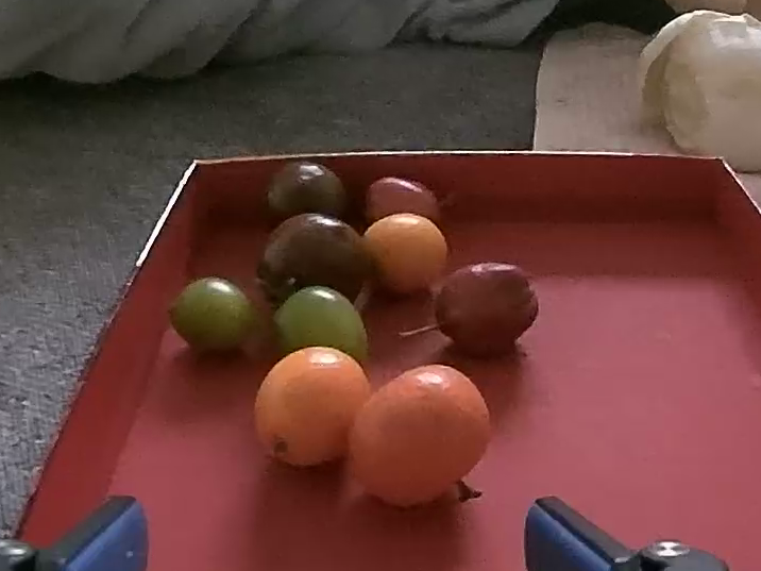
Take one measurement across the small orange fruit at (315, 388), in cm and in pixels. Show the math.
Physical span ≈ 3.5 cm
Edge pixels: (284, 462), (332, 348)
Span in pixels = √((332 - 284)² + (462 - 348)²) = 124 px
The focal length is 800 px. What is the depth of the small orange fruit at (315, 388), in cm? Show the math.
Depth = focal length × physical span / span in pixels = 800 × 3.5 / 124 = 22.6 cm
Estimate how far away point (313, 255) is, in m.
0.272
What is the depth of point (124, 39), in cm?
42.1
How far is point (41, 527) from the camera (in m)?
0.190
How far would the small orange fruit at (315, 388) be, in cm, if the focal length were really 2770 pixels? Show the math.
Depth = focal length × physical span / span in pixels = 2770 × 3.5 / 124 = 78.2 cm
